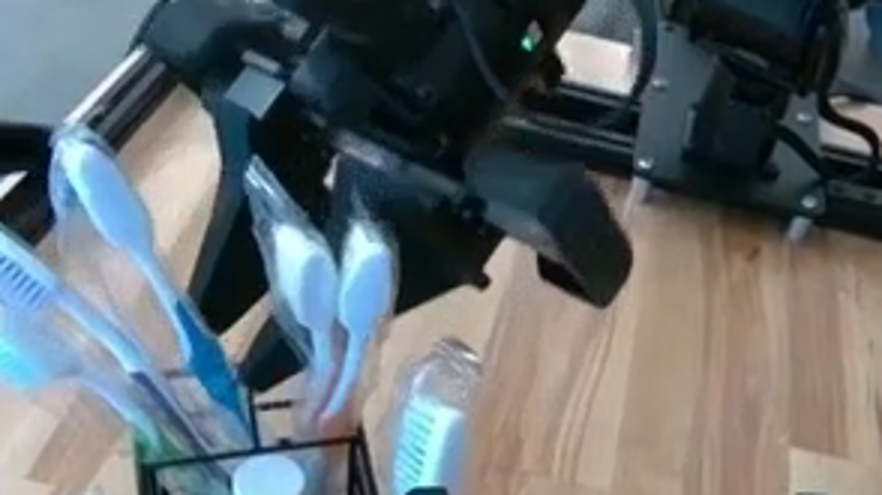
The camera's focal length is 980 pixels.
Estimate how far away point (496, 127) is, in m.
0.306
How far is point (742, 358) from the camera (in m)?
0.543
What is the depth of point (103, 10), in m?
2.221
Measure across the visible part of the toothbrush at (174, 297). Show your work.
Physical size ≈ 9.8 cm
Endpoints: (63, 132), (242, 398)
Apparent size = sqrt((242 - 63)^2 + (398 - 132)^2) = 321 px
